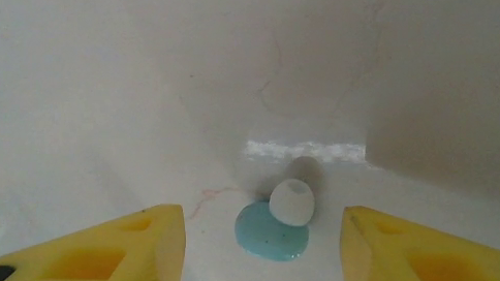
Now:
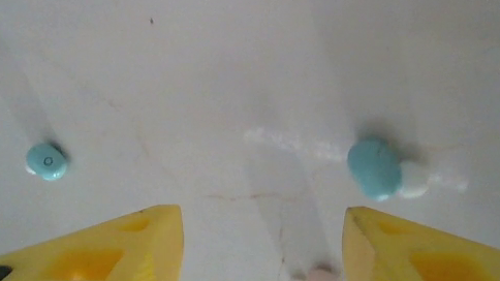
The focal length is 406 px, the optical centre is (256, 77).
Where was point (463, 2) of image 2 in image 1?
[228, 36]
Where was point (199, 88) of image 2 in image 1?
[49, 157]
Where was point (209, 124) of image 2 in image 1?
[70, 192]
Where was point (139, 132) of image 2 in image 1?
[22, 206]
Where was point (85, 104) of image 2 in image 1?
out of view
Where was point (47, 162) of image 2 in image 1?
out of view
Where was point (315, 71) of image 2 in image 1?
[131, 128]
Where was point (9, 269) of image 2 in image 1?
on the gripper
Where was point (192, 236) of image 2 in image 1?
out of view
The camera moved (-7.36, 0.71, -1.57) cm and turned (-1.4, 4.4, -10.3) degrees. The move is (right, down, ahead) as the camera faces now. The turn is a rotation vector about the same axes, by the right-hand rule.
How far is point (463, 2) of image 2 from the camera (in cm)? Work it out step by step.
In image 1: (228, 36)
Lens distortion: small
With the camera's turn undone = (228, 36) rotated by (1.4, -4.4, 10.3) degrees = (205, 18)
Shift in x = 205 − 463 = -258 px
Pixels from centre = 205 − 256 = -51 px
Depth = (focal length × move right − pixels from centre × move ahead) / shift = (406 × (-7.36) − (-51) × (-1.57)) / (-258) = (-2988.16 − 80.07) / (-258) = -3068.23 / (-258) = 11.9 cm
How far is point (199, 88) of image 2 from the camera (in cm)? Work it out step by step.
In image 1: (49, 157)
Lens distortion: small
With the camera's turn undone = (49, 157) rotated by (1.4, -4.4, 10.3) degrees = (-2, 107)
Shift in x = -2 − 199 = -201 px
Pixels from centre = -2 − 256 = -258 px
Depth = (focal length × move right − pixels from centre × move ahead) / shift = (406 × (-7.36) − (-258) × (-1.57)) / (-201) = (-2988.16 − 405.06) / (-201) = -3393.22 / (-201) = 16.9 cm
